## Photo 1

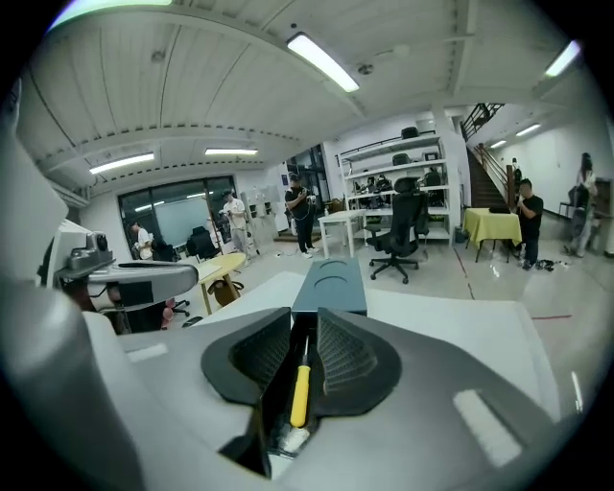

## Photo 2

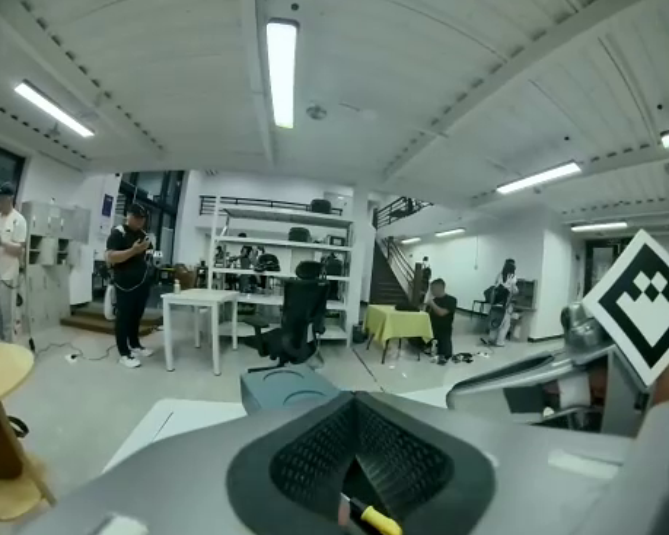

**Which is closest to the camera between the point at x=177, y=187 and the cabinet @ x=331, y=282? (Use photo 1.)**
The cabinet @ x=331, y=282

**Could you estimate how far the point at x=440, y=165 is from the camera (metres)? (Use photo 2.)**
About 3.02 m

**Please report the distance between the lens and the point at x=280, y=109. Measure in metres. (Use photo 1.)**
About 2.10 m

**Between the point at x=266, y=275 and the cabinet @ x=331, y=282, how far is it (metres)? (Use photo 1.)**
About 2.31 m

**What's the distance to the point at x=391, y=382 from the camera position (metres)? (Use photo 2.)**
About 1.98 m

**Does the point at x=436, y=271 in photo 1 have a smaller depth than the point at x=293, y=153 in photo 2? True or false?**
True

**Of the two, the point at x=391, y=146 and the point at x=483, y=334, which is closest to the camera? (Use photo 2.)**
The point at x=391, y=146

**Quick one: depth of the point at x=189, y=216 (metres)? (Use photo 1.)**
About 3.56 m

